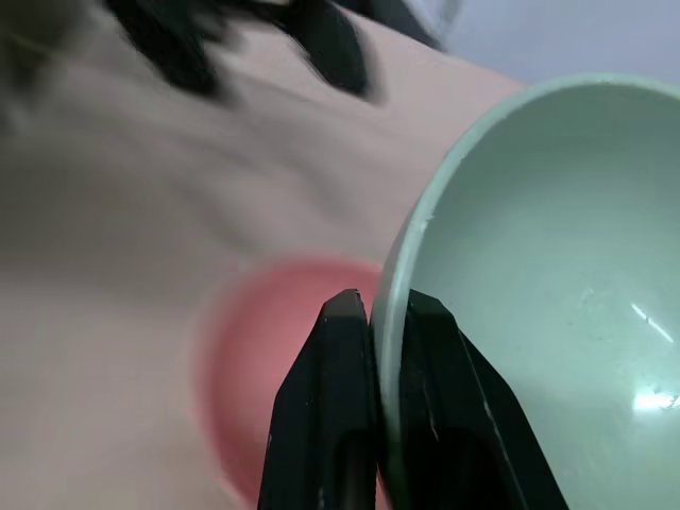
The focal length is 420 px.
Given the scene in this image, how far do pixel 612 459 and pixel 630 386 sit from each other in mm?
23

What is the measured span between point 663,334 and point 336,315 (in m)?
0.12

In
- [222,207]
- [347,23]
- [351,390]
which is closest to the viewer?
[351,390]

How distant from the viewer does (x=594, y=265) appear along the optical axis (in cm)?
12.9

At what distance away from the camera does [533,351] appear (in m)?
0.12

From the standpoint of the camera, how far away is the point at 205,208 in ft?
0.91

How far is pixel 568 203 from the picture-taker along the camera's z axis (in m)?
0.12

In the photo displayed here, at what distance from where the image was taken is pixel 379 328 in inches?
2.81

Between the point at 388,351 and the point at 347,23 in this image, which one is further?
the point at 347,23

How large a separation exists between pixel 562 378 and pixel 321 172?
24.7 cm

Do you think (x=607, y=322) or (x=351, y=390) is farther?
(x=607, y=322)

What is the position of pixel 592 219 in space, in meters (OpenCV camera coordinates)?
(0.078, -0.011, 0.125)

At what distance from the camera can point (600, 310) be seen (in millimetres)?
130

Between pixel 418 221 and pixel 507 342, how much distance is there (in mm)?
67

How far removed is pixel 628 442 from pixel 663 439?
0.037ft

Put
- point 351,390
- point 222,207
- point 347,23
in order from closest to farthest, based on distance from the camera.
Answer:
point 351,390 < point 347,23 < point 222,207

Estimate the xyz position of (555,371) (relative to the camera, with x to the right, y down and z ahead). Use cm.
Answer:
(6.6, 3.5, 12.5)

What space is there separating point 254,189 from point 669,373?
25.1 cm

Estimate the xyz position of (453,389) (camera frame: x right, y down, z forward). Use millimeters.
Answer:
(18, 20, 62)

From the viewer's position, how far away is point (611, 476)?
0.399 ft

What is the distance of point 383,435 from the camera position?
6.5 cm

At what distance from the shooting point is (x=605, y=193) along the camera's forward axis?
0.12m

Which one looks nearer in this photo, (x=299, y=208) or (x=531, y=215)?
(x=531, y=215)
